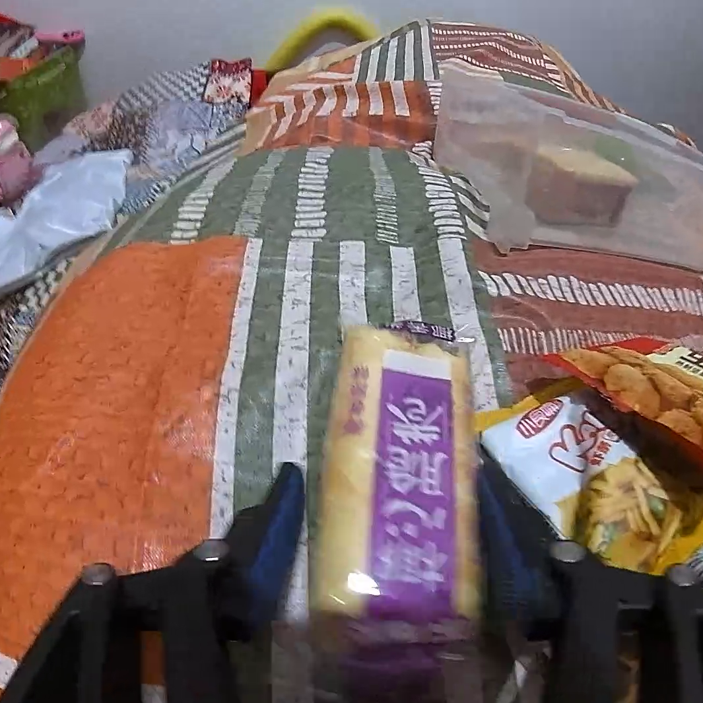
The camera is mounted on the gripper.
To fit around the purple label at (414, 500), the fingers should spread 0.8 in.
